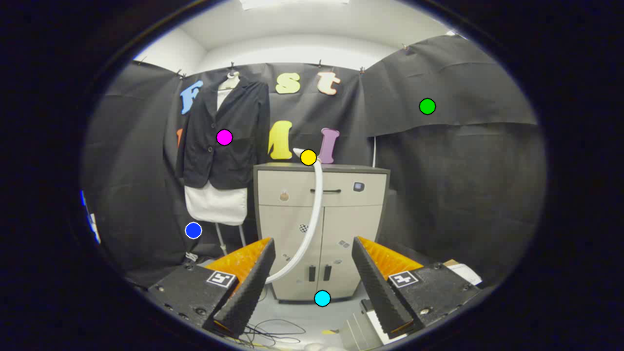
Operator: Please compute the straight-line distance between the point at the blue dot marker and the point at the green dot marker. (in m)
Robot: approx 2.027 meters
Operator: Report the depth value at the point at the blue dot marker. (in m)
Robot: Depth: 1.099 meters.
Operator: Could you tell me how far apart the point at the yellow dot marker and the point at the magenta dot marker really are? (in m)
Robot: Roughly 0.374 meters in a straight line.
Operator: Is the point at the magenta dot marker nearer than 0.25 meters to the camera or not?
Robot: nope
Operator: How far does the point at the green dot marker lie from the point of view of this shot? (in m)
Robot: Around 0.573 meters.
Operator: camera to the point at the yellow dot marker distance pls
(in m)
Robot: Looks like 0.603 meters.
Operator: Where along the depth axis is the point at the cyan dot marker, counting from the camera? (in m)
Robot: 0.719 meters.
